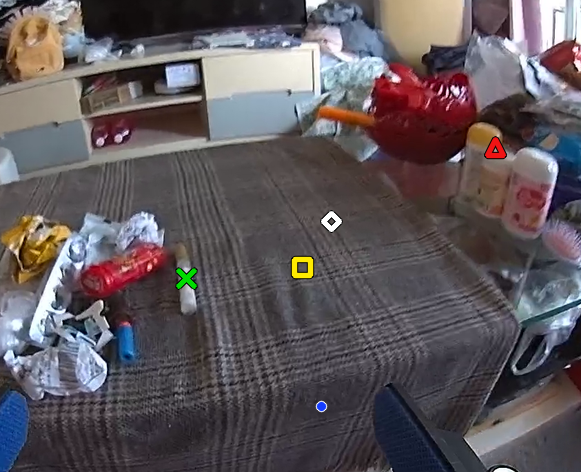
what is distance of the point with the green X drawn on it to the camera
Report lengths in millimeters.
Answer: About 382 millimeters.
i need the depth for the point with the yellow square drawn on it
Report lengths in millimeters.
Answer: I'd estimate 417 millimeters.
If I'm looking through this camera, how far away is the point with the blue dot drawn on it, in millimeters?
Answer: Looks like 309 millimeters.
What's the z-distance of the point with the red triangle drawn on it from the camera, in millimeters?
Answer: Close to 525 millimeters.
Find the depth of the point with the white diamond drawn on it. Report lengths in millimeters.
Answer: It's roughly 499 millimeters from the lens.
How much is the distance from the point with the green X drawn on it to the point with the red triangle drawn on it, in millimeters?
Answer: Around 436 millimeters.
